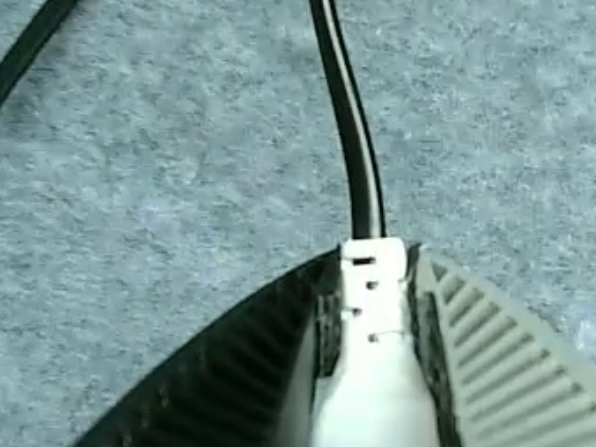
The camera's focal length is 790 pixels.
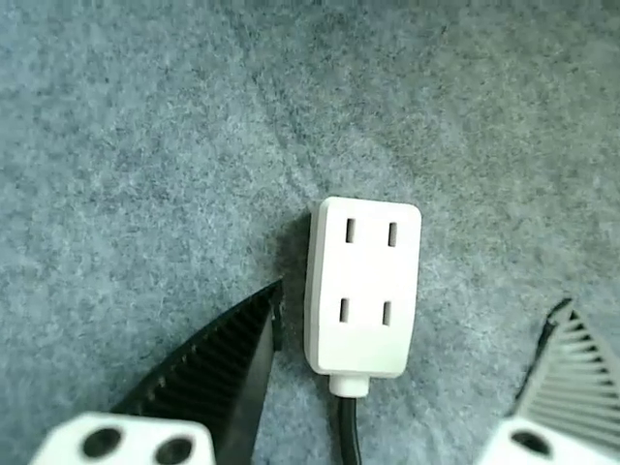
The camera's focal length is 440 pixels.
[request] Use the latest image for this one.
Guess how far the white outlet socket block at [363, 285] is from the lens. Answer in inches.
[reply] about 4.7 in
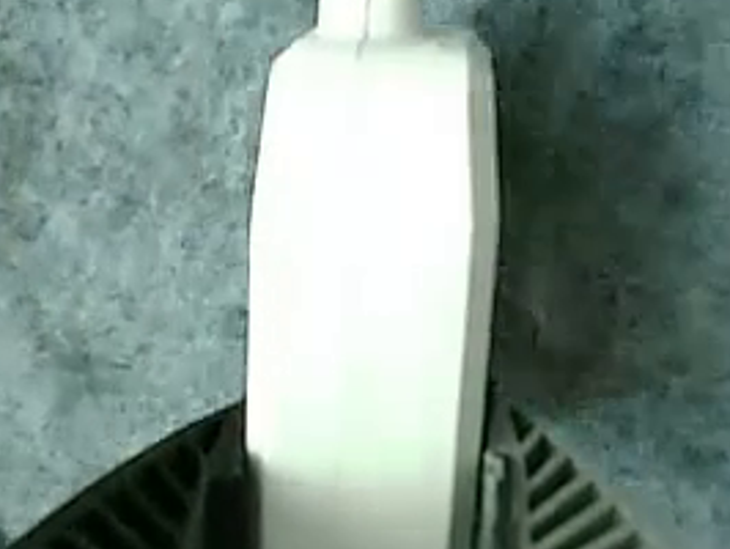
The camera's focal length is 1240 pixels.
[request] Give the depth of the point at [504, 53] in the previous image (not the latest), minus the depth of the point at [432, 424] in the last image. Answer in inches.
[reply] 1.7 in
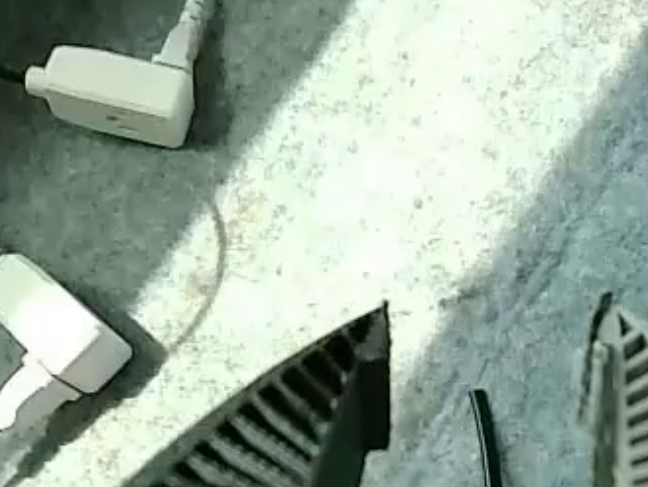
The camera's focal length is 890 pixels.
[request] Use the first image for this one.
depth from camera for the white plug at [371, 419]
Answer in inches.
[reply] about 4.6 in
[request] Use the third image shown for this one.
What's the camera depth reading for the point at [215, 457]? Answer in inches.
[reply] about 4.8 in
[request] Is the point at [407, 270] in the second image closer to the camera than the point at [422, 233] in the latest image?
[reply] yes
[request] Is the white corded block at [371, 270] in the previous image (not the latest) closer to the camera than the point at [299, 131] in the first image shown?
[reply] yes
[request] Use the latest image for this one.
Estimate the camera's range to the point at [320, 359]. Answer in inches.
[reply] about 4.7 in
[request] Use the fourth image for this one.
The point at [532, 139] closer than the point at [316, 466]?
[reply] no
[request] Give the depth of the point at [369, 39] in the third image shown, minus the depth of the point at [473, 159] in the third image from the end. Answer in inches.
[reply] -1.4 in
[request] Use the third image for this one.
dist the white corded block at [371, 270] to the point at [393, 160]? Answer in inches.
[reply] about 0.4 in
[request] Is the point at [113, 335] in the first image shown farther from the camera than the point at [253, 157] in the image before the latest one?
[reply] yes
